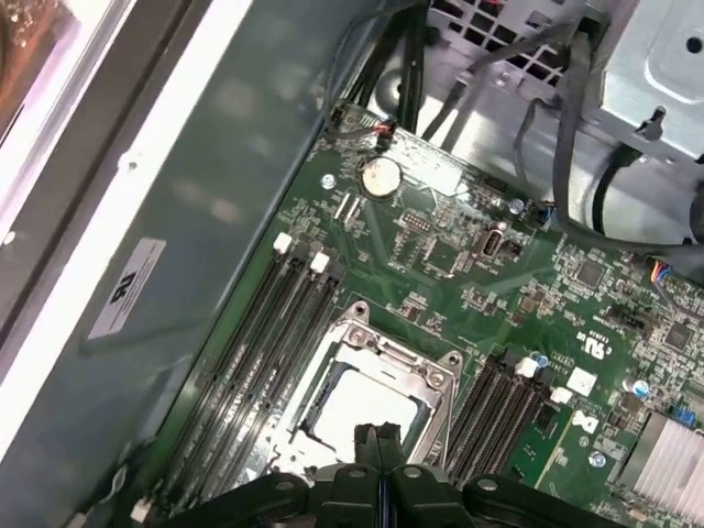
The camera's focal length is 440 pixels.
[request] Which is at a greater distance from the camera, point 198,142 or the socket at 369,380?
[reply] The socket at 369,380 is farther.
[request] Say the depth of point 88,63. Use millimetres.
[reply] The camera is 249 mm from point 88,63.
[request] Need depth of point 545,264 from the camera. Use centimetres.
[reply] It's 23 cm away.
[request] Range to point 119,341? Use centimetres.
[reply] Maybe 13 cm.
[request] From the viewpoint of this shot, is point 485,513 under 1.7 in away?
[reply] no
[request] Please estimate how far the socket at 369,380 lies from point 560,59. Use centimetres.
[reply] About 19 cm, straight-line.
